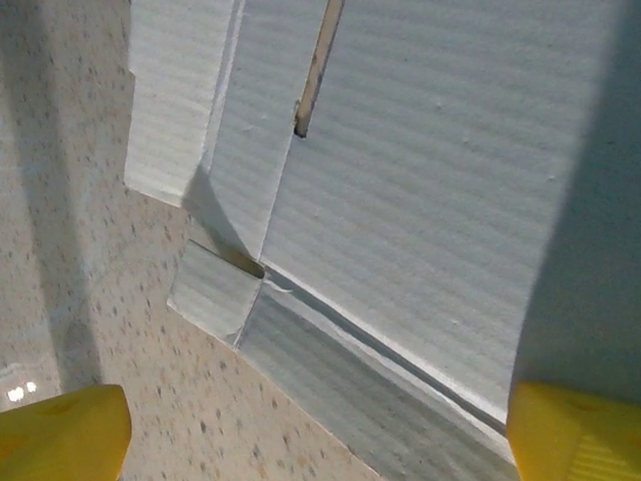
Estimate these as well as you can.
Does point 129,250 appear deeper in the image than point 45,259?
No
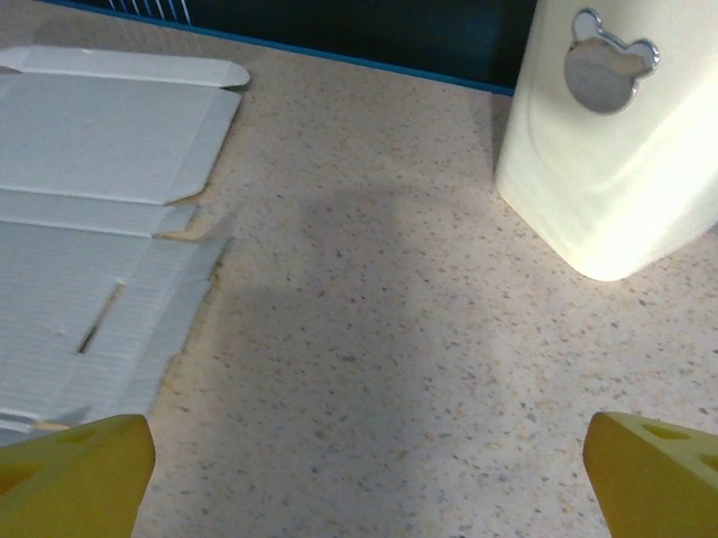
Does point 500,423 appear deeper in the image than point 290,160?
No
